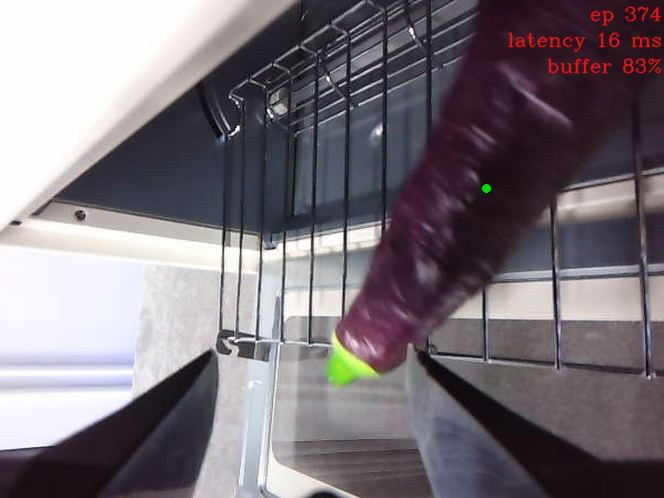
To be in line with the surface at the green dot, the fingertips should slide 4.5 cm right.
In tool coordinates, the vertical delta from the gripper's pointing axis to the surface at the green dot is 4.4 cm up.
